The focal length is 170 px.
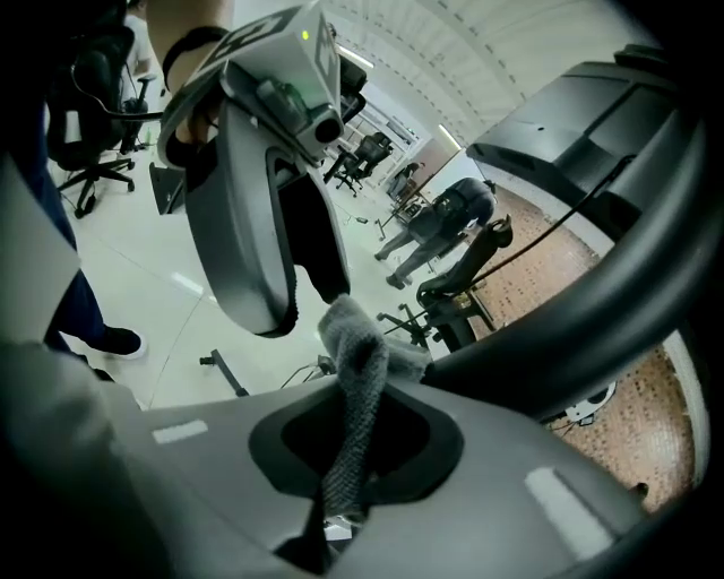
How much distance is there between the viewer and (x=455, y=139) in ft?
10.614

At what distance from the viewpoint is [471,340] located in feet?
3.483

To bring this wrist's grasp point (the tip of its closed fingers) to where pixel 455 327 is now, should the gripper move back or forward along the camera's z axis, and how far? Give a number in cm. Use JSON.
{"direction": "forward", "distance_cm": 89.5}

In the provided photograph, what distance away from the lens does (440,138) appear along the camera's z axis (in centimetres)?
349.3

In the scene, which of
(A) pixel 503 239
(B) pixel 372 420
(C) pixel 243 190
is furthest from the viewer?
(A) pixel 503 239

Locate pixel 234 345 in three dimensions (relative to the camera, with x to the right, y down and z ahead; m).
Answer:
(-0.558, 0.247, 0.623)

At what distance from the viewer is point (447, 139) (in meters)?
3.378

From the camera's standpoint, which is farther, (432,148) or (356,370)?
(432,148)

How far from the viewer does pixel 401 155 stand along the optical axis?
13.377 feet

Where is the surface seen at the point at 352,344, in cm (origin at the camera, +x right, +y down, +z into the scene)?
(-0.6, 3.1, 9.4)

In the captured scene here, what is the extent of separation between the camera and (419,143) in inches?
148.87

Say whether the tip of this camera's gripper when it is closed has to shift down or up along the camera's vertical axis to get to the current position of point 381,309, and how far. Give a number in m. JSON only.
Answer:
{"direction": "down", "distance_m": 0.141}

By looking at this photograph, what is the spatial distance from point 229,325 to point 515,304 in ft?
10.904

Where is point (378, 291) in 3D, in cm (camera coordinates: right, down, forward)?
(16.1, 2.4, 173.4)

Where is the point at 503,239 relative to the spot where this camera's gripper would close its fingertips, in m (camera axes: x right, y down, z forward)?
(1.015, -0.409, 0.883)

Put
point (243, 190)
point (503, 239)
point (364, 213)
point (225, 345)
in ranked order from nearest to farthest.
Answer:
point (243, 190) < point (225, 345) < point (503, 239) < point (364, 213)

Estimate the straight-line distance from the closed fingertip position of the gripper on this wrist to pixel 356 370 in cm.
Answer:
1.8

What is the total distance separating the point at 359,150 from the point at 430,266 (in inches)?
97.02

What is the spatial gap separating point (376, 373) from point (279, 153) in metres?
0.131

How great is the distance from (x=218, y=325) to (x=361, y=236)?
1888mm

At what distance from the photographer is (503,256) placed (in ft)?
7.854

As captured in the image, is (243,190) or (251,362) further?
(251,362)

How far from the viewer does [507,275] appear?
7.746ft

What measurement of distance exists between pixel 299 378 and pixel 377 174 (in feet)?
17.709

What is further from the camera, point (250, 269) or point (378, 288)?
point (378, 288)

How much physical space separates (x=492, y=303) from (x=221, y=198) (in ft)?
10.814

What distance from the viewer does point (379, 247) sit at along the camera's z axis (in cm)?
233.1
